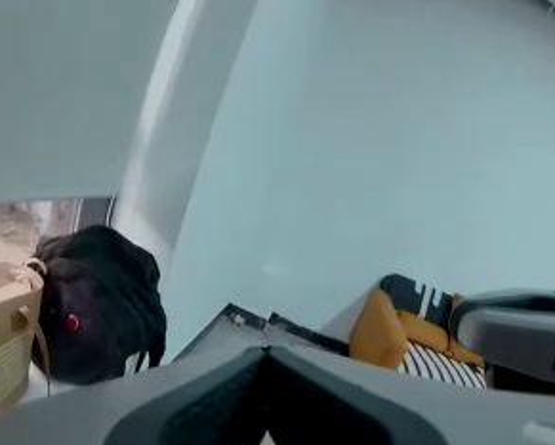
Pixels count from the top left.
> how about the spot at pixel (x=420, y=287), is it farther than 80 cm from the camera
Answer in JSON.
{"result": true}
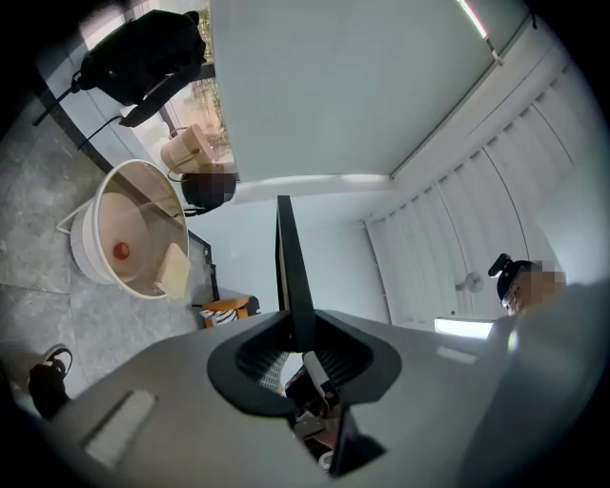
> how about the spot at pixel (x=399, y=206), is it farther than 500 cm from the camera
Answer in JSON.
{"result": false}
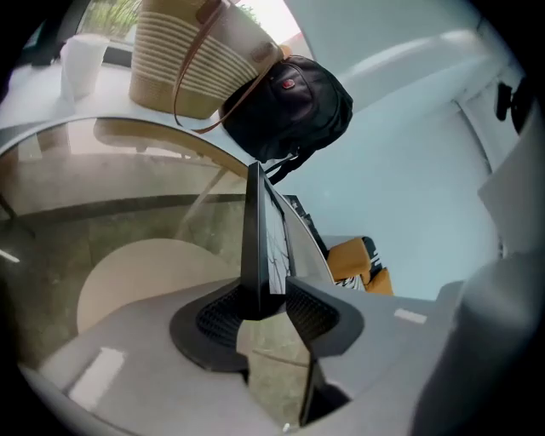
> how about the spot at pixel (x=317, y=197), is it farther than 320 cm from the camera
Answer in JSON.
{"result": false}
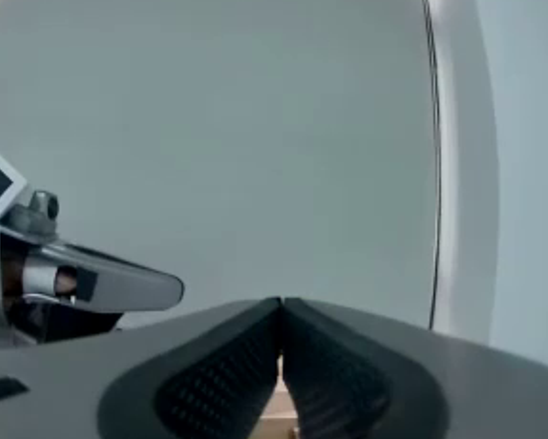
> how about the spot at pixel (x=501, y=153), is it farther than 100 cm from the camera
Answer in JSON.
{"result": false}
